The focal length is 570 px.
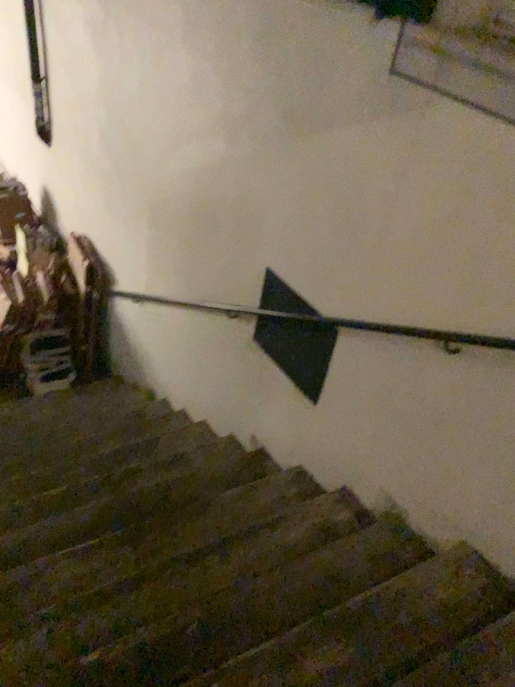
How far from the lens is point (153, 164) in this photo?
12.5ft

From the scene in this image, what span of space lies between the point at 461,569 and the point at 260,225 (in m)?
1.78

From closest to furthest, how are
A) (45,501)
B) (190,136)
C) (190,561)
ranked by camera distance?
(190,561), (45,501), (190,136)

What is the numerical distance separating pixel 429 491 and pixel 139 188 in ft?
9.55

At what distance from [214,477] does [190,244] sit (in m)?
1.46

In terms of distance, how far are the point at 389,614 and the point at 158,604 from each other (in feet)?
2.64

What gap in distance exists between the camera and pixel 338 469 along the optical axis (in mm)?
2762

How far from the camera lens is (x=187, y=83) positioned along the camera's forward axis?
313 cm

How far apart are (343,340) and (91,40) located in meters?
3.28

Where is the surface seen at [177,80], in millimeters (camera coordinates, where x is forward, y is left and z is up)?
(3230, 452, 1454)

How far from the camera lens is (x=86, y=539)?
98.2 inches

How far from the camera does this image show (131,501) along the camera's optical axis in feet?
9.10

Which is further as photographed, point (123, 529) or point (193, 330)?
point (193, 330)

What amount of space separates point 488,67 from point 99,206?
12.7 ft

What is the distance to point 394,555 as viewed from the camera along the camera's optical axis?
7.16 feet

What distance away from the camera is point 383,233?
2.16 meters

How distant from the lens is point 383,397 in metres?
2.38

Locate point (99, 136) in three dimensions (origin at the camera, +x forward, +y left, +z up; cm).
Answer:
(457, 126, 160)

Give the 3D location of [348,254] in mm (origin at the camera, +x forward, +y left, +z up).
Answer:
(2361, -383, 338)

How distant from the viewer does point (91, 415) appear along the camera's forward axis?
414cm

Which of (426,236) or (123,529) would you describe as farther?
(123,529)

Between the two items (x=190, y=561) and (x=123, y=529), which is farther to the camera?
(x=123, y=529)

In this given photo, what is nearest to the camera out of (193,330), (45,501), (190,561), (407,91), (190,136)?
(407,91)
